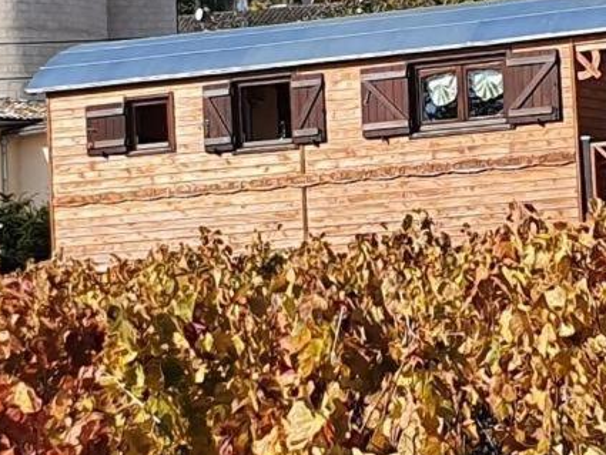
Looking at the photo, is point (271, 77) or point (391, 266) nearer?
point (391, 266)

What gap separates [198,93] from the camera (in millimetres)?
21737

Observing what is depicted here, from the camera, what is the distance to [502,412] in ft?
24.0

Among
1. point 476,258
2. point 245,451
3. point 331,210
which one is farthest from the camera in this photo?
point 331,210

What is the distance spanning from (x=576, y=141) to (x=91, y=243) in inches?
252

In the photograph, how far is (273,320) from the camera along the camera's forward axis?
7.78 metres

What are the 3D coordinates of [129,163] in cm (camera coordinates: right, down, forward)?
(-208, -77, 2237)

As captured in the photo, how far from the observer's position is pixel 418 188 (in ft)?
66.2

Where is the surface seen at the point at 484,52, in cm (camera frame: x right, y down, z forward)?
(195, -188, 1987)

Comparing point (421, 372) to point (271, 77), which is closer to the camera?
point (421, 372)

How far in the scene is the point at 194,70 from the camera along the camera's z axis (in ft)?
71.2

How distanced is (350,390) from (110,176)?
53.7ft

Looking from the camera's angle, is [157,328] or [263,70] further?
[263,70]

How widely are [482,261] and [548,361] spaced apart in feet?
7.44

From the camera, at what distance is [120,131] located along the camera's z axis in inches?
879

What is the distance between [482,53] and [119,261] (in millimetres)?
8707

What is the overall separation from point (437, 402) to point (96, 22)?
131 ft

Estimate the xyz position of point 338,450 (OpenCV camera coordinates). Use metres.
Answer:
(0.08, 0.48, 4.02)

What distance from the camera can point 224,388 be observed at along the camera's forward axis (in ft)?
20.5

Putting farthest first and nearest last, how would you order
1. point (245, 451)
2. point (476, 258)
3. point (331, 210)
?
1. point (331, 210)
2. point (476, 258)
3. point (245, 451)

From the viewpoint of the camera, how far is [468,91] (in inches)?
793

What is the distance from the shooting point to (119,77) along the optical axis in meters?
22.3

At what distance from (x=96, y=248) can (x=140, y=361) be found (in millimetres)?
16439
